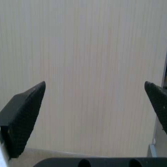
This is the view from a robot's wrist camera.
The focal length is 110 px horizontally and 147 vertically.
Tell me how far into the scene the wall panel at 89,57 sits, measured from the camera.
60.3 centimetres
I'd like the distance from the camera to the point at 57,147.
75.3 centimetres
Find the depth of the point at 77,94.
65.6 centimetres
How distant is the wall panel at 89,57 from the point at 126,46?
19.3 centimetres
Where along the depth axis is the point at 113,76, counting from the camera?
61.3 centimetres
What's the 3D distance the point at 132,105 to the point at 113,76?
17.1 centimetres
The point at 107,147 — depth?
71.5 centimetres
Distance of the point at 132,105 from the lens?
63.8 centimetres
